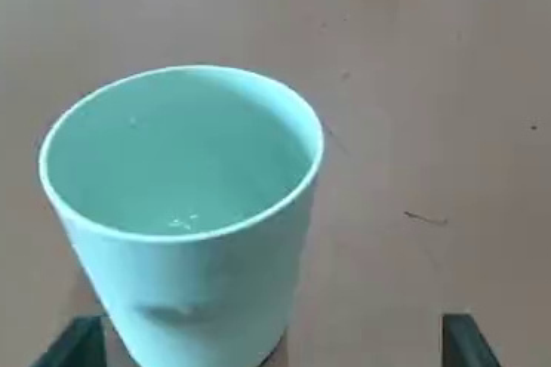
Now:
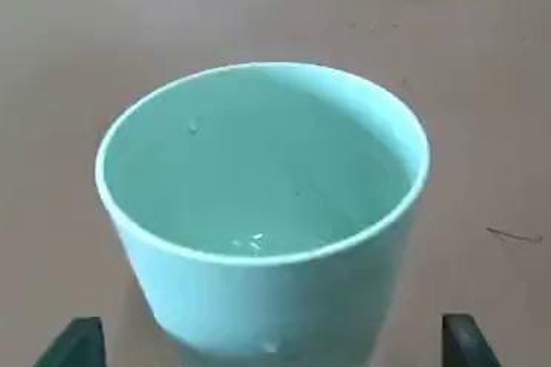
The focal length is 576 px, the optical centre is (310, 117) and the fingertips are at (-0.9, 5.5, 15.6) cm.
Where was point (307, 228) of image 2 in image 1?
[228, 208]
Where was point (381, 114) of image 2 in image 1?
[288, 111]
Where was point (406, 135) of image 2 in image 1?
[307, 128]
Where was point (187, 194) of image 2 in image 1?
[128, 181]
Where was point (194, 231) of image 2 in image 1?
[130, 214]
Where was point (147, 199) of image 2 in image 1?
[87, 187]
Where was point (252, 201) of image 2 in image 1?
[188, 186]
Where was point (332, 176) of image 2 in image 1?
[255, 163]
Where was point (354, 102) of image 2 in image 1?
[268, 101]
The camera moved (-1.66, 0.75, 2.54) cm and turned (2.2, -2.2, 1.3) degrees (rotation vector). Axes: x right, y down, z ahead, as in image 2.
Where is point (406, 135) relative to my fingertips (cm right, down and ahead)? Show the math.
Match in image 1: (307, 128)
Lens distortion: small
Corrected for the turn = (307, 128) rotated by (-2.2, 2.2, -1.3) degrees = (330, 150)
Shift in x = 330 - 406 = -76 px
Pixels from centre = 330 - 310 = 20 px
Depth = (focal length * move right - pixels from centre * move ahead) / shift = (576 * (-1.66) - 20 * 2.54) / (-76) = (-956.16 - 50.8) / (-76) = -1006.96 / (-76) = 13.2 cm
Right of the camera = (x - centre x) * depth / focal length = (406 - 310) * 13.2 / 576 = 2.2 cm
Down from the camera = (y - centre y) * depth / focal length = (135 - 117) * 13.2 / 576 = 0.4 cm
Offset = (right, down, depth) - fingertips = (2.2, 0.4, 13.2) - (-0.9, 5.5, 15.6) = (3.1, -5.1, -2.4) cm
Would closing now pinch that exact spot? no
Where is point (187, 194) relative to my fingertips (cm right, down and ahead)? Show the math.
Match in image 1: (128, 181)
Lens distortion: small
Corrected for the turn = (128, 181) rotated by (-2.2, 2.2, -1.3) degrees = (153, 206)
Shift in x = 153 - 187 = -34 px
Pixels from centre = 153 - 310 = -157 px
Depth = (focal length * move right - pixels from centre * move ahead) / shift = (576 * (-1.66) - (-157) * 2.54) / (-34) = (-956.16 - (-398.78)) / (-34) = -557.38 / (-34) = 16.4 cm
Right of the camera = (x - centre x) * depth / focal length = (187 - 310) * 16.4 / 576 = -3.5 cm
Down from the camera = (y - centre y) * depth / focal length = (194 - 117) * 16.4 / 576 = 2.2 cm
Offset = (right, down, depth) - fingertips = (-3.5, 2.2, 16.4) - (-0.9, 5.5, 15.6) = (-2.6, -3.3, 0.8) cm
Would closing now pinch that exact spot? no
